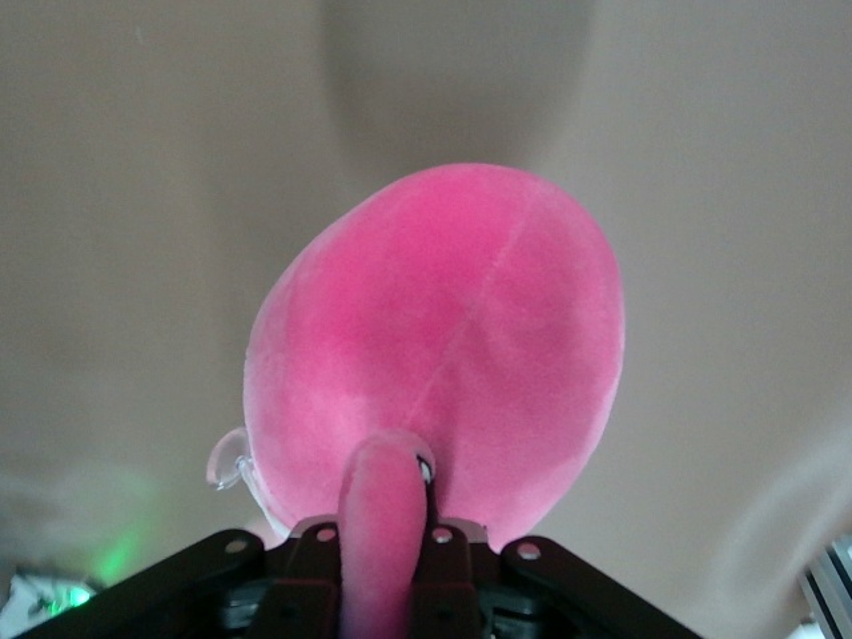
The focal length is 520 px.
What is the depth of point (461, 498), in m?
0.161
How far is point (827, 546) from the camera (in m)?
0.531
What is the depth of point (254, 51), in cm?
36.2
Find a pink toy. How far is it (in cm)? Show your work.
Position in the image: (445, 329)
Edge pixels: (269, 511), (602, 235)
Apparent span = √((602 - 269)² + (511 - 235)²) = 433 px
Actual span ≈ 17.1 cm
Depth = focal length · actual span / apparent span = 520 · 17.1 / 433 = 20.5 cm
